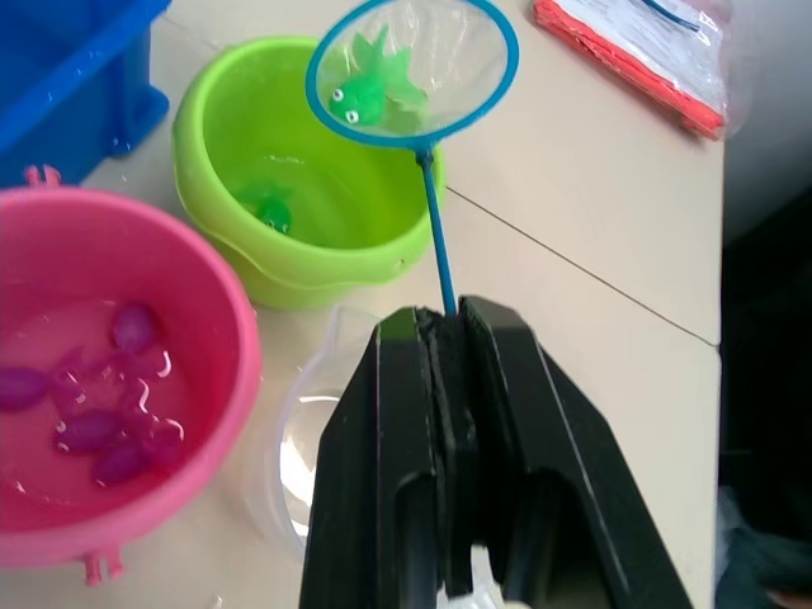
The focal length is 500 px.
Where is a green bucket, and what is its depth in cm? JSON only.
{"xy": [305, 192], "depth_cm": 27.1}
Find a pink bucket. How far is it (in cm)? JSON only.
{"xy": [114, 379], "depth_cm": 20.4}
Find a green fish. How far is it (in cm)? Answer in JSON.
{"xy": [368, 91], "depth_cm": 18.4}
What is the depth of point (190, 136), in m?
0.19
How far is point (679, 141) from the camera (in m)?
0.49
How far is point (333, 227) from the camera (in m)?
0.27
